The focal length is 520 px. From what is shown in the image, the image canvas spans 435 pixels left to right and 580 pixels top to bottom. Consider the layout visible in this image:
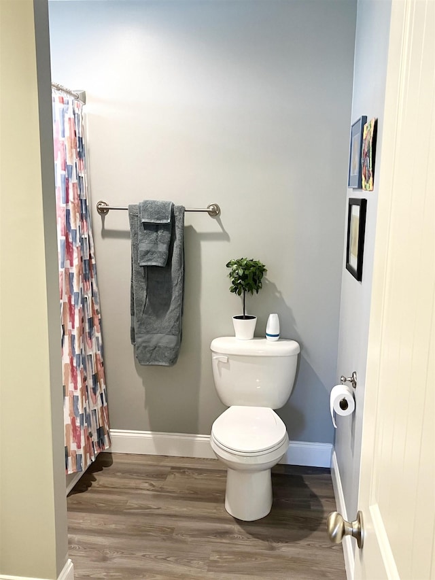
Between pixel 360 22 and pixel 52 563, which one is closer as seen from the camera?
pixel 52 563

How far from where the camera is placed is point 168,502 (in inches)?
106

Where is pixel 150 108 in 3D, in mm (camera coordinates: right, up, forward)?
(-366, 993, 2867)

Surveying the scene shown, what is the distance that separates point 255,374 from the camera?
2785mm

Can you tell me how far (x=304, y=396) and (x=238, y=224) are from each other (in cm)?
105

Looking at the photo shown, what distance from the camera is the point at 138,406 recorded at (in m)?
3.15

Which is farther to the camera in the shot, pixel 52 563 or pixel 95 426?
pixel 95 426

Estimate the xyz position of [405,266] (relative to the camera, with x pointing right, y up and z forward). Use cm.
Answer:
(27, 3, 75)

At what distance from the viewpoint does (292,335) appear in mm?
2961

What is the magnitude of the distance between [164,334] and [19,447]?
3.80 feet

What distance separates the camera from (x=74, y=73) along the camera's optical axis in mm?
2881

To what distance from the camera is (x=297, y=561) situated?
2.25m

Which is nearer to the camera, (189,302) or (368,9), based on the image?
(368,9)

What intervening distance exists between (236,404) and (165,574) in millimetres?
930

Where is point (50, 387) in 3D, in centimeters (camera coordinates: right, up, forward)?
(-60, -35, 188)

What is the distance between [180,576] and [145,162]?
205 centimetres

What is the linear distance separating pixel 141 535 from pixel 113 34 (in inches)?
100

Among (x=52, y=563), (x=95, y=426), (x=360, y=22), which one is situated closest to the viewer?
(x=52, y=563)

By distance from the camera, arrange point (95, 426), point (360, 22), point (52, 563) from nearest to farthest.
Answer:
point (52, 563) < point (360, 22) < point (95, 426)

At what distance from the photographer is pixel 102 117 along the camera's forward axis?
9.53 feet

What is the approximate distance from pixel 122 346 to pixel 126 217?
0.76m

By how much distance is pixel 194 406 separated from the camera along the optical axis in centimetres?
311

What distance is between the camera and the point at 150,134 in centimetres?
289
